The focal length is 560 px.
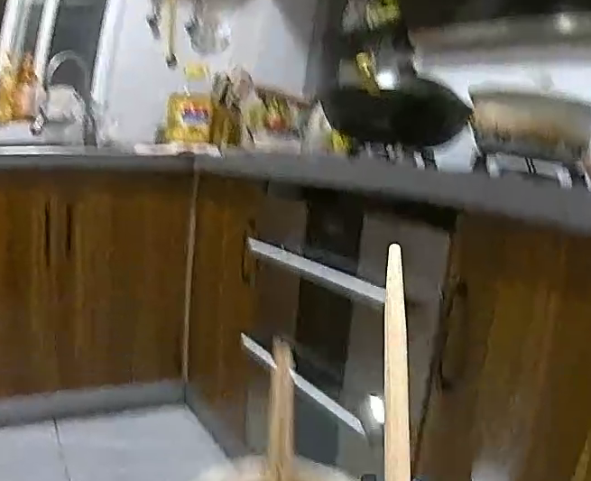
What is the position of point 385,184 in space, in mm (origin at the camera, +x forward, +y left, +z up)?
(807, -129, 84)

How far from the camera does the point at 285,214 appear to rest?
1139 mm

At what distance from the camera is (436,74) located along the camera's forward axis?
5.251 feet

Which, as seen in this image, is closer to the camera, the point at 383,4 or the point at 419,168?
the point at 419,168

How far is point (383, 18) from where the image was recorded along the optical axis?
5.343 feet

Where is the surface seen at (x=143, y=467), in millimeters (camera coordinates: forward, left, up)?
(1348, 421, -576)

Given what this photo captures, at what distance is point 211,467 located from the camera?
1.38 m

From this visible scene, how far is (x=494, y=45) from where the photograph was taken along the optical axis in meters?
1.39

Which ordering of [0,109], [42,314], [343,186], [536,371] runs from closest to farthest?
[536,371] → [343,186] → [42,314] → [0,109]

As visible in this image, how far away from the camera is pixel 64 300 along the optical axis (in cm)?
150.7

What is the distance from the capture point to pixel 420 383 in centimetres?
75.5

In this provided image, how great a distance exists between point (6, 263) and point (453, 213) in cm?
122.9

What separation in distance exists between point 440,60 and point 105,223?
107.8 centimetres

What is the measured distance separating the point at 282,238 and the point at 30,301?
2.659 ft

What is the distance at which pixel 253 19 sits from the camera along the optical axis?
6.667ft

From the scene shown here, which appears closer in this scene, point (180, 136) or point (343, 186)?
point (343, 186)

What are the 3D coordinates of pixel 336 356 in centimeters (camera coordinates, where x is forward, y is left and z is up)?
(95.4, -7.0, -20.3)

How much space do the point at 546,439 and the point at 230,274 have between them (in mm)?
952

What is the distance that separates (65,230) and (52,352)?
1.154ft

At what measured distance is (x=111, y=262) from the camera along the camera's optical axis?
1.56 metres

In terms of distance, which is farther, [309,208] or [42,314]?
[42,314]

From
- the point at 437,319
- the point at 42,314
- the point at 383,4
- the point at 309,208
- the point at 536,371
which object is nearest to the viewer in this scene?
the point at 536,371

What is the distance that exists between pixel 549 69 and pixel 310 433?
1.02m
